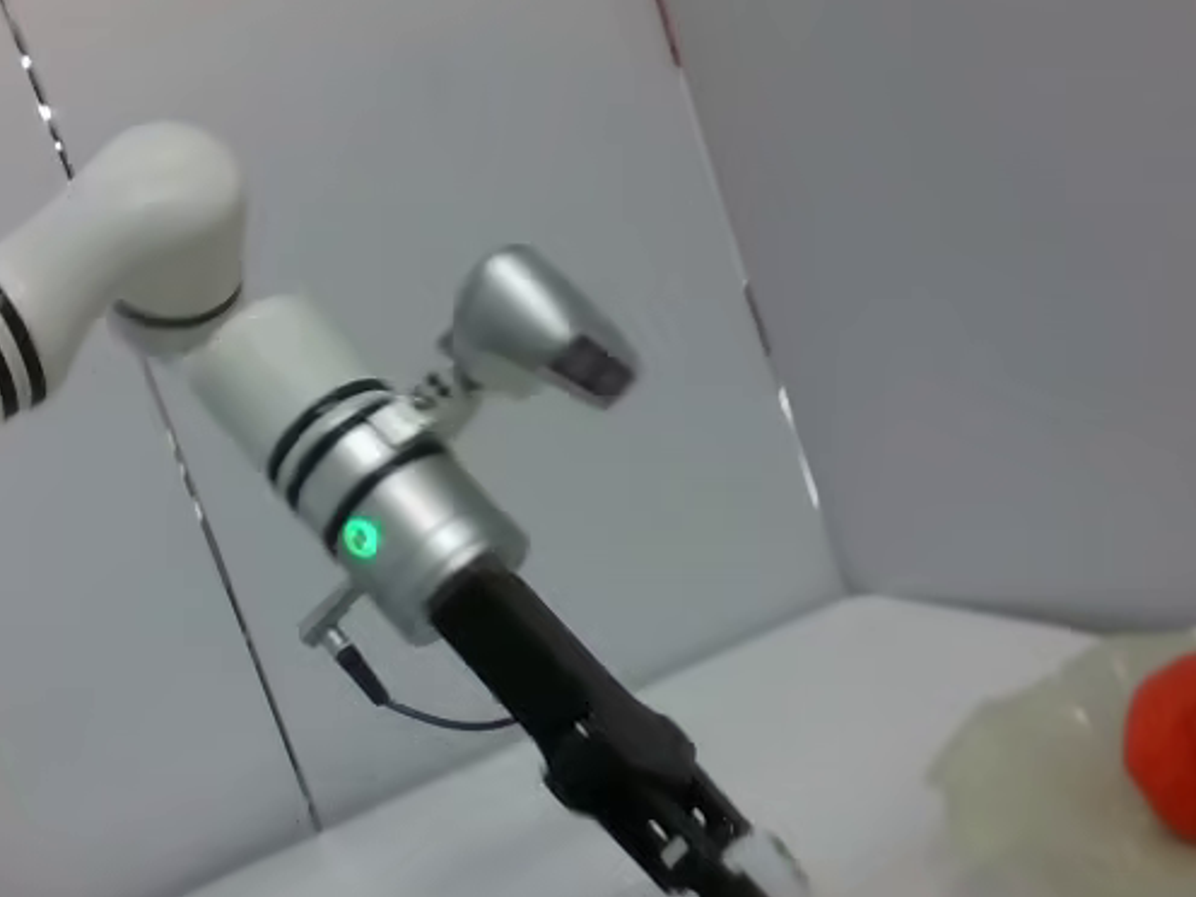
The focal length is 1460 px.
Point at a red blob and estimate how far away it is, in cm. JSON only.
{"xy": [1173, 736], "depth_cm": 54.9}
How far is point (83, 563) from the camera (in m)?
0.881
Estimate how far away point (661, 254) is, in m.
0.980
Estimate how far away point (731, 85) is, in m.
0.935
